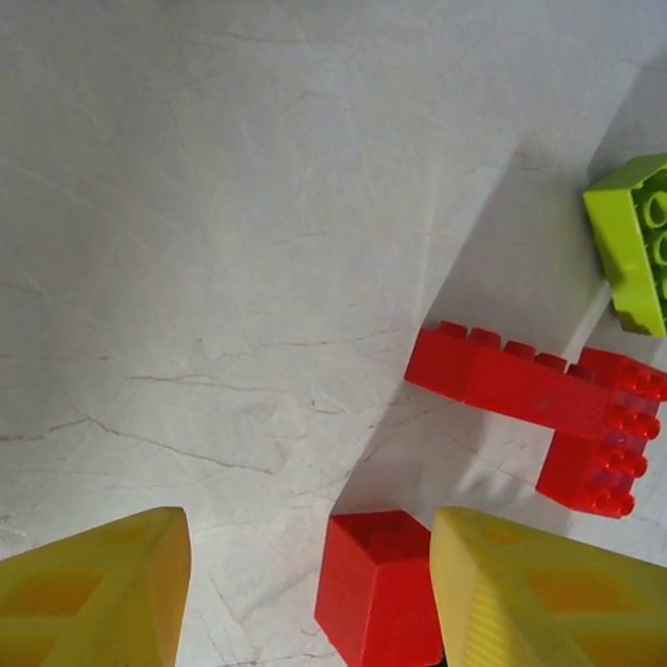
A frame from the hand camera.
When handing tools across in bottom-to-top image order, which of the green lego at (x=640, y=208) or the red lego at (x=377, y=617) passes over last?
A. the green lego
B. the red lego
A.

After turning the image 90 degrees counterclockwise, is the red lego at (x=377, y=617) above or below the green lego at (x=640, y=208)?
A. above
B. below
B.

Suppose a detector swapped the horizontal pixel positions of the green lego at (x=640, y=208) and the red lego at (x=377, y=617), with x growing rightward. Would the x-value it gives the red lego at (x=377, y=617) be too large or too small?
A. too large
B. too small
A.

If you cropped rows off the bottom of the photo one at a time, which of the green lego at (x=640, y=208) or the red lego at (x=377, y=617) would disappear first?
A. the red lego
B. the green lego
A.

